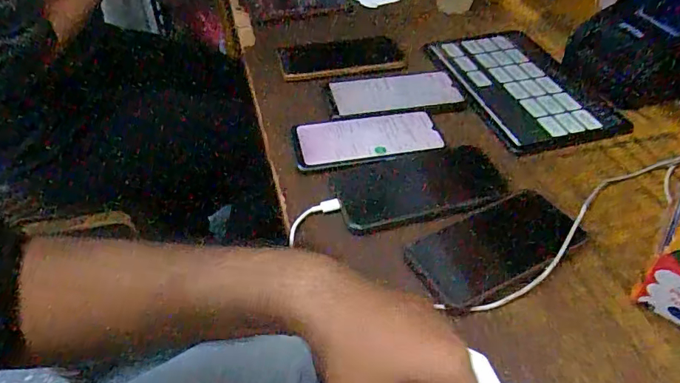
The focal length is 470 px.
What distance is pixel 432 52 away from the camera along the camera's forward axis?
0.663 meters

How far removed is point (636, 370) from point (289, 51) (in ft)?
2.123

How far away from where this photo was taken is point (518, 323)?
0.380 m

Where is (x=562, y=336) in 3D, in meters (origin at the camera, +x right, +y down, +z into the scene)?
(0.178, 0.116, 0.377)

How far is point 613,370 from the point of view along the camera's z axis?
0.363 meters

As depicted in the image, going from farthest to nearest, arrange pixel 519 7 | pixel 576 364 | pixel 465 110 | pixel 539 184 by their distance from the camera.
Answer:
1. pixel 519 7
2. pixel 465 110
3. pixel 539 184
4. pixel 576 364

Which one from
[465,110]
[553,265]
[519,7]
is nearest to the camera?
[553,265]

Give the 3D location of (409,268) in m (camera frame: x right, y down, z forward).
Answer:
(0.060, 0.066, 0.404)

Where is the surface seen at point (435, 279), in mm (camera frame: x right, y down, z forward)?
(80, 74, 396)

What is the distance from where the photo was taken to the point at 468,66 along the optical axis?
0.659m

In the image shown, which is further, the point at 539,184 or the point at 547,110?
the point at 547,110

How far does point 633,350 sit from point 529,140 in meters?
0.253

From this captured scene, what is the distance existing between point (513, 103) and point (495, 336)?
32.7cm

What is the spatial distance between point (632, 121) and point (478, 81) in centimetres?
18.8

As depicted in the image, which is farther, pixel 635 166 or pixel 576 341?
pixel 635 166

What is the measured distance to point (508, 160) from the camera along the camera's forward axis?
1.690 feet

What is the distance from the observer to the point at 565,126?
0.561m

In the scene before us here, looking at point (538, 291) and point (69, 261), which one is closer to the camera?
point (69, 261)

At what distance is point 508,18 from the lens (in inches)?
31.48

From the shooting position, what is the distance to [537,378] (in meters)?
0.356

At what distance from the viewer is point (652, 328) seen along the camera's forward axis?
1.265ft

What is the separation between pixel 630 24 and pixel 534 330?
0.455 metres

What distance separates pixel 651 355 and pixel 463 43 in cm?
46.6
